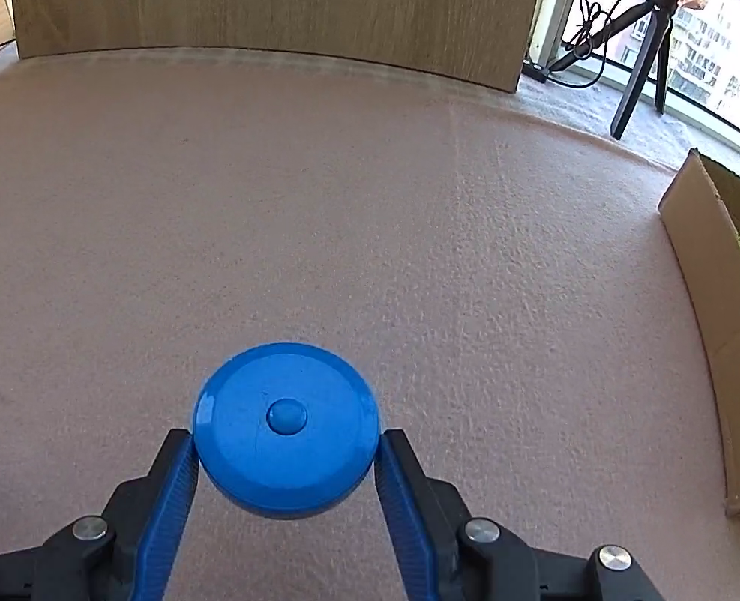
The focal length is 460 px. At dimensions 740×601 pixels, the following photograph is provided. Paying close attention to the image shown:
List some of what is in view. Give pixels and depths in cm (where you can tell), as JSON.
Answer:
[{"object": "blue disc", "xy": [286, 429], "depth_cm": 11.2}, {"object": "open cardboard box", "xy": [732, 372]}]

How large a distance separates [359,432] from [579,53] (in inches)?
20.24

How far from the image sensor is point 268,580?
14.3 cm

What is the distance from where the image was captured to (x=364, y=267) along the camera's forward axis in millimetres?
238

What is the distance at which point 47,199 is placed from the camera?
9.32 inches

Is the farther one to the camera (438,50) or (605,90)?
(605,90)

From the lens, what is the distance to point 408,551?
83 millimetres

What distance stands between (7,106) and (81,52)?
0.12 metres

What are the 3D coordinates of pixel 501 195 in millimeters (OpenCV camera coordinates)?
(90, -70, 298)

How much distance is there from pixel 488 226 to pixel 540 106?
0.716 ft

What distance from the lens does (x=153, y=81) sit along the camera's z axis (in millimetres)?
338

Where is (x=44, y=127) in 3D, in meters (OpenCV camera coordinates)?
(-0.253, -0.146, 0.285)

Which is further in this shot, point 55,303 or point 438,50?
point 438,50

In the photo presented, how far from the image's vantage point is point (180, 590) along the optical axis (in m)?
0.13

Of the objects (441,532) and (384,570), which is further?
(384,570)

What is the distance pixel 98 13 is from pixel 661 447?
59.1 centimetres

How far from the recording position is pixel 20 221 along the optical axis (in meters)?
0.22

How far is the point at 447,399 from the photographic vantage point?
201 mm
